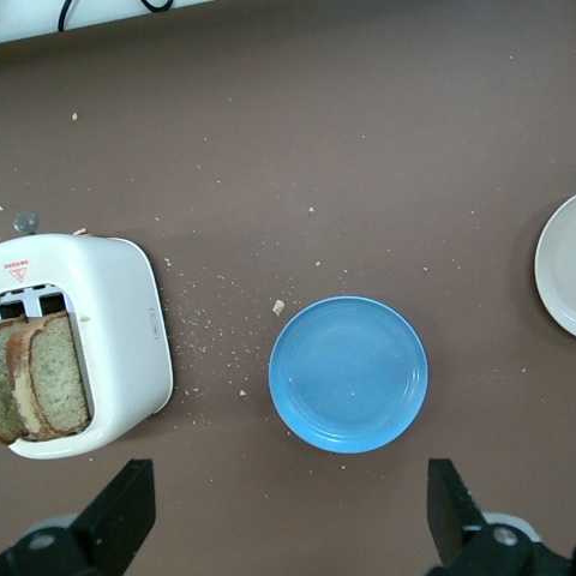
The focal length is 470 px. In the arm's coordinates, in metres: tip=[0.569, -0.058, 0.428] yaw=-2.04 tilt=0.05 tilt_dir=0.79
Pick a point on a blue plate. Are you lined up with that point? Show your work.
Blue plate: at (348, 363)
Spot straight below the gripper: (330, 318)
Offset right in the image ≈ 0.022 m
Offset up in the image ≈ -0.058 m
Image right, in the arm's axes = (cos(yaw), sin(yaw)) = (cos(-2.04), sin(-2.04)) = (-0.452, -0.892)
Image up, in the arm's axes = (-sin(yaw), cos(yaw)) = (0.892, -0.452)
Move = offset right * image right + offset up * image up = 0.022 * (-0.452, -0.892) + (-0.058) * (0.892, -0.452) = (-0.062, 0.007) m
New position = tip + move = (0.569, -0.058) + (-0.062, 0.007) = (0.507, -0.051) m
Distance to move = sqrt((-0.062)^2 + 0.007^2) = 0.062 m
Lined up (within 0.02 m)? 0.062 >= 0.02, so no
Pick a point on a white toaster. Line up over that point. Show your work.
White toaster: at (97, 279)
Spot straight below the gripper: (330, 318)
Offset right in the image ≈ -0.227 m
Offset up in the image ≈ 0.058 m
Image right, in the arm's axes = (cos(yaw), sin(yaw)) = (cos(-2.04), sin(-2.04)) = (-0.452, -0.892)
Image up, in the arm's axes = (-sin(yaw), cos(yaw)) = (0.892, -0.452)
Move = offset right * image right + offset up * image up = -0.227 * (-0.452, -0.892) + 0.058 * (0.892, -0.452) = (0.154, 0.176) m
New position = tip + move = (0.569, -0.058) + (0.154, 0.176) = (0.723, 0.118) m
Distance to move = sqrt(0.154^2 + 0.176^2) = 0.234 m
Lined up already (within 0.02 m)? 0.234 >= 0.02, so no
